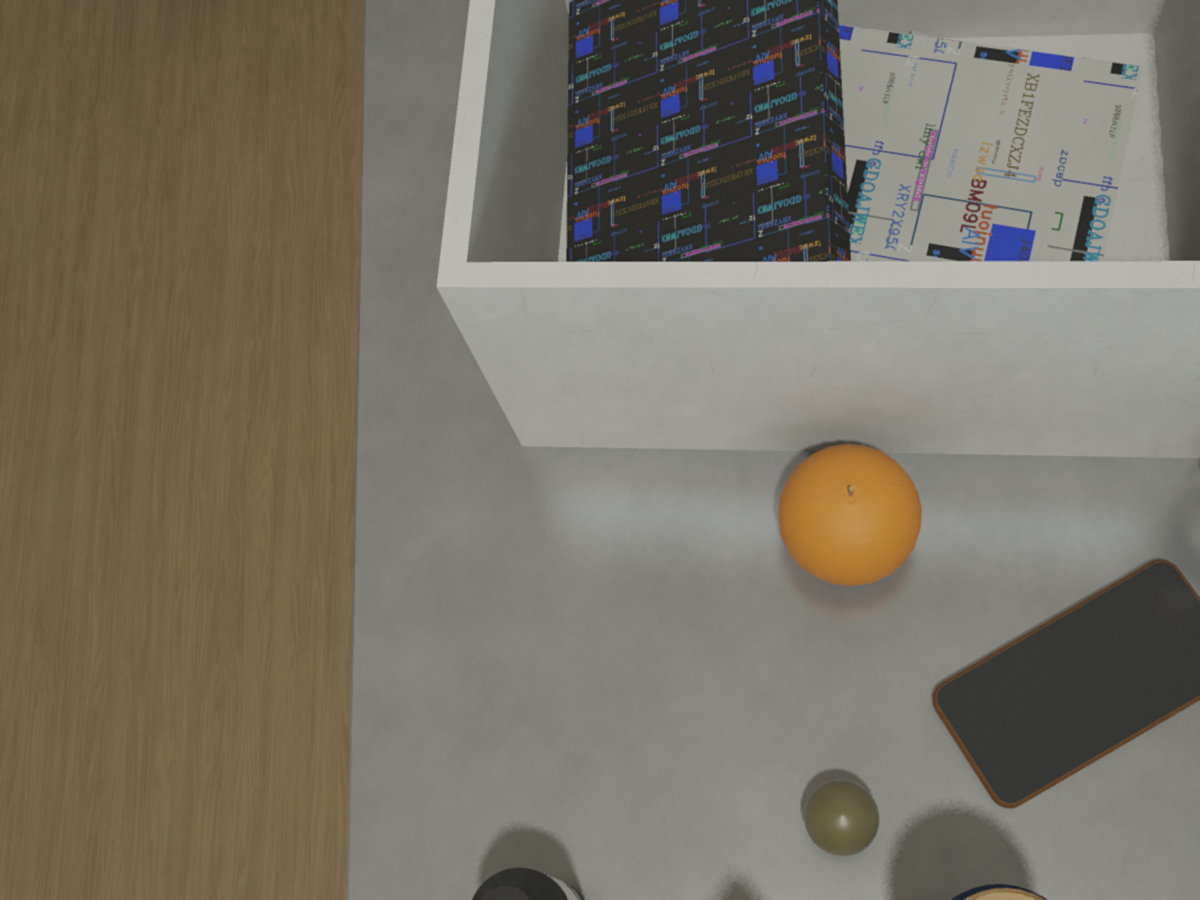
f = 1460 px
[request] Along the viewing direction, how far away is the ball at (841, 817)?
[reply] Roughly 75.8 centimeters
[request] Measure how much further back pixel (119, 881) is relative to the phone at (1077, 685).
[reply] Roughly 82.4 centimeters
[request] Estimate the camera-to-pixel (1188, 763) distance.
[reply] Roughly 78.1 centimeters
